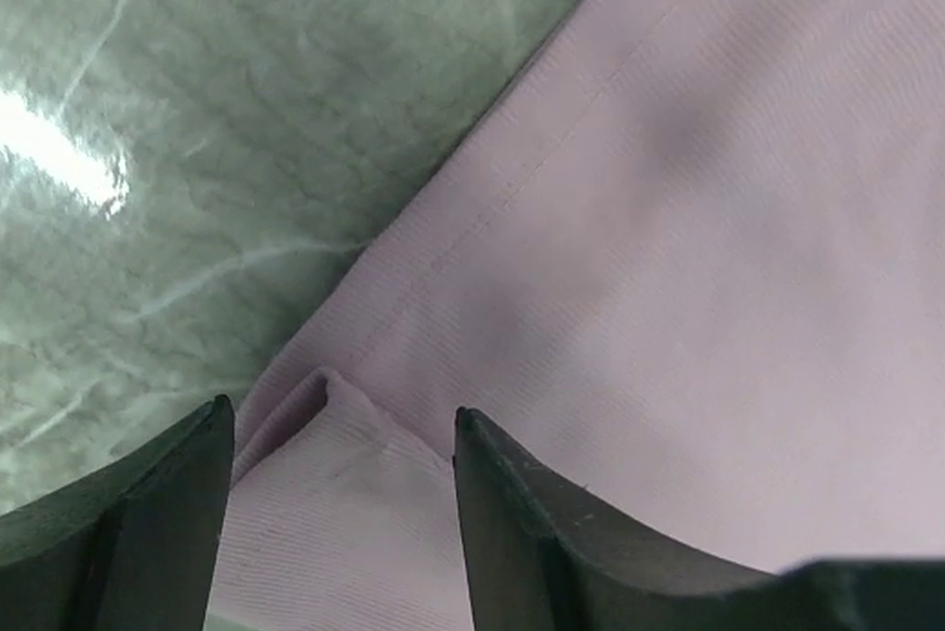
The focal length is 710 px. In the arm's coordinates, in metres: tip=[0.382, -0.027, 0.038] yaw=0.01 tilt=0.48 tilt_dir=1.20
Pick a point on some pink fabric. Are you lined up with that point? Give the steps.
Pink fabric: at (676, 266)
Where the gripper would land: (327, 366)
Offset right in the picture ≈ 0.087 m
Offset up in the picture ≈ 0.021 m
Picture right, in the arm's axes = (cos(yaw), sin(yaw)) = (cos(0.01), sin(0.01)) = (1.000, 0.010)
Picture up, in the arm's axes = (-sin(yaw), cos(yaw)) = (-0.010, 1.000)
Move = offset right × picture right + offset up × picture up = 0.087 × (1.000, 0.010) + 0.021 × (-0.010, 1.000) = (0.087, 0.022) m
Goal = tip + move = (0.382, -0.027) + (0.087, 0.022) = (0.469, -0.005) m
Length of the move = √(0.087² + 0.022²) = 0.090 m
Lined up (within 0.02 m)? 0.090 ≥ 0.02, so no
